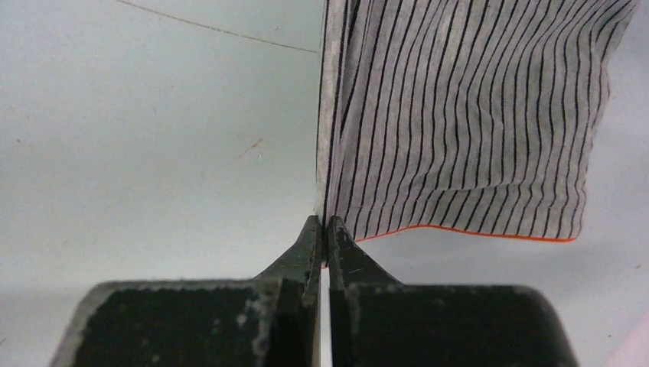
the surface at (575, 158) or the surface at (260, 221) nearer to camera
The surface at (260, 221).

the surface at (22, 172) or the surface at (490, 205) nearer to camera
The surface at (22, 172).

the surface at (198, 53) or the surface at (204, 206) nearer to camera
The surface at (198, 53).

What's the distance from my viewpoint to the surface at (51, 199)?
12.0 centimetres.

